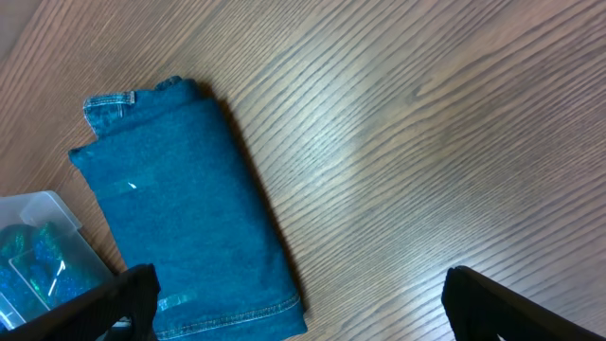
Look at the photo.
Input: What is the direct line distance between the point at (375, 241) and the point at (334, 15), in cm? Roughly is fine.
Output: I'd say 24 cm.
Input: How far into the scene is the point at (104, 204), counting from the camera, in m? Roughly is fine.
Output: It's about 0.34 m away.
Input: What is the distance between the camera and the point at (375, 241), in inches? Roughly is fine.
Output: Estimated at 13 in.
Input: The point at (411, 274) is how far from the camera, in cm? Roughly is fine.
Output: I'd estimate 34 cm.
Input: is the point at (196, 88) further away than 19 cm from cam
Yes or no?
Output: Yes.
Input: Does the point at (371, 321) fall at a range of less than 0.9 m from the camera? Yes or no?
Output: Yes.
